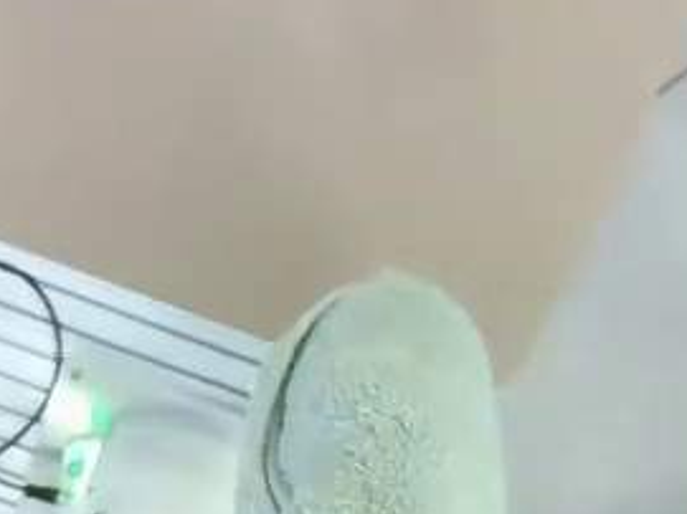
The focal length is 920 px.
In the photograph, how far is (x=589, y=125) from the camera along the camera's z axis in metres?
0.59

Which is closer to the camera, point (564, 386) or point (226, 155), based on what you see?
point (226, 155)

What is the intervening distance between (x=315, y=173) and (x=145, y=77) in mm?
123

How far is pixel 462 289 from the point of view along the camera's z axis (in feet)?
2.00

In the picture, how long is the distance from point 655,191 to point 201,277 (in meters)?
1.14

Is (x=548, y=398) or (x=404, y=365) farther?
(x=548, y=398)

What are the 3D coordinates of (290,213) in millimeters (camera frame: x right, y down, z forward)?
(-34, -28, 587)

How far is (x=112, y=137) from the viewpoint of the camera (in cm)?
56.4

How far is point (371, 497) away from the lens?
12.6cm

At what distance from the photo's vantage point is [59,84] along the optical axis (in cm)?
55.2

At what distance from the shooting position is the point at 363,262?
59.9cm

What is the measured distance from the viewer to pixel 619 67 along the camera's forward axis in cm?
58.0

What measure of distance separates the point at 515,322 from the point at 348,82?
19.8 cm

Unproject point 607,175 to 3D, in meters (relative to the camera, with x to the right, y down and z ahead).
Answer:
(0.176, -0.057, 0.600)

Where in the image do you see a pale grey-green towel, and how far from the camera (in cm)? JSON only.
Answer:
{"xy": [368, 469], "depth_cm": 13.0}

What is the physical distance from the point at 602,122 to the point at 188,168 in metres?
0.27

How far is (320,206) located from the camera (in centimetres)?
58.7

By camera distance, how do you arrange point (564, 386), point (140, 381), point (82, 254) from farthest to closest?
point (564, 386)
point (140, 381)
point (82, 254)
